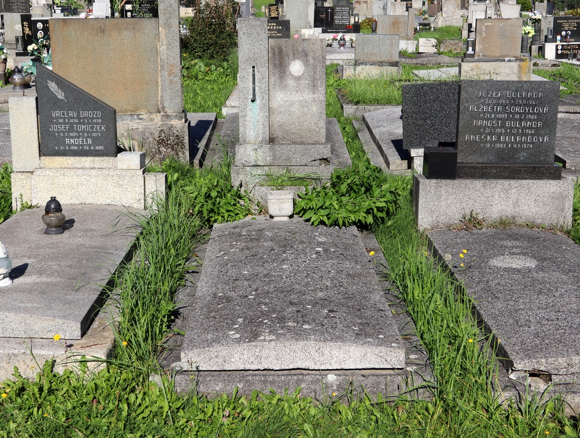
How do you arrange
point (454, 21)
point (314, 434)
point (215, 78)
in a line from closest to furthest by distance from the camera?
point (314, 434)
point (215, 78)
point (454, 21)

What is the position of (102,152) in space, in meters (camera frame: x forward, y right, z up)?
(5.53, -1.67, 0.59)

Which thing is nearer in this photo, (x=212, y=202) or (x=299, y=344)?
(x=299, y=344)

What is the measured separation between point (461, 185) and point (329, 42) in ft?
59.0

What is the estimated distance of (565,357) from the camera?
3107 mm

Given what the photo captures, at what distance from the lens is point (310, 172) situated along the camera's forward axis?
577cm

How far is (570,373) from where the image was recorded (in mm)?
3111

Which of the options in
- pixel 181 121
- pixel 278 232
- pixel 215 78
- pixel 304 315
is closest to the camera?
pixel 304 315

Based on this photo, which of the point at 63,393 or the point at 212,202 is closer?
the point at 63,393

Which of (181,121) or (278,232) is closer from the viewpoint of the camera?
(278,232)

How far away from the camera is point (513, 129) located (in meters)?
5.22

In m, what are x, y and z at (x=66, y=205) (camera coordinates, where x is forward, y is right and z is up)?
(5.46, -1.96, 0.12)

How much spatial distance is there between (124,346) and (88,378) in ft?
0.76

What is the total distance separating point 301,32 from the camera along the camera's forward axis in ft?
64.3

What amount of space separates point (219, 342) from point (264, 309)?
0.44 meters

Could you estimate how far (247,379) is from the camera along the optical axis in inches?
123

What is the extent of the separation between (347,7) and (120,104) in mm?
22214

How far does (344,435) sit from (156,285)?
1641 mm

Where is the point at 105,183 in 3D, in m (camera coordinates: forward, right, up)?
(5.48, -1.62, 0.31)

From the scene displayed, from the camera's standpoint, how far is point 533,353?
10.4 ft

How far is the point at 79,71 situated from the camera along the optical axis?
276 inches

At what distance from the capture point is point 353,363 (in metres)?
3.17

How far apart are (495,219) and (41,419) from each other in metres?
3.77
